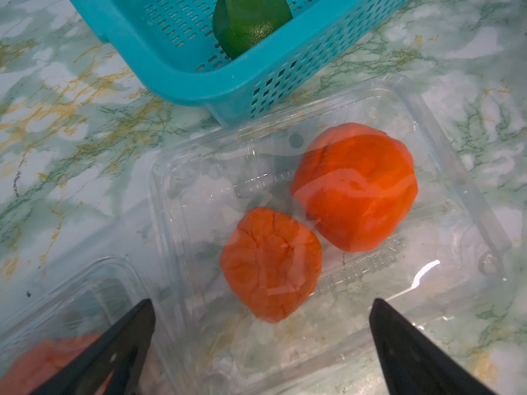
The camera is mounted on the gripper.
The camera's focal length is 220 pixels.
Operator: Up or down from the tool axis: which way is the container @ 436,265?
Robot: down
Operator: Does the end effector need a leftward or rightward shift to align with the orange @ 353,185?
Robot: right
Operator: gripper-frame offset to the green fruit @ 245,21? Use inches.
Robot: left 0.4 / up 4.5 / forward 5.2
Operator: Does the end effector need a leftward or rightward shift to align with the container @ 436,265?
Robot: right
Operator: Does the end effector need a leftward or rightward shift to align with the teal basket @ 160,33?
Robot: left
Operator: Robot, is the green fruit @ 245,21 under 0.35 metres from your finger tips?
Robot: Yes.
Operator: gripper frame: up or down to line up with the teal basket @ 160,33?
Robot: up
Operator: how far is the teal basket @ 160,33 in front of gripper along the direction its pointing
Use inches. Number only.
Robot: 8.5
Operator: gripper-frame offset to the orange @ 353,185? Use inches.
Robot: right 2.1 / up 1.3 / forward 1.9
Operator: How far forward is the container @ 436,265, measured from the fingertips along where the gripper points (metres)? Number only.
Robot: 0.065
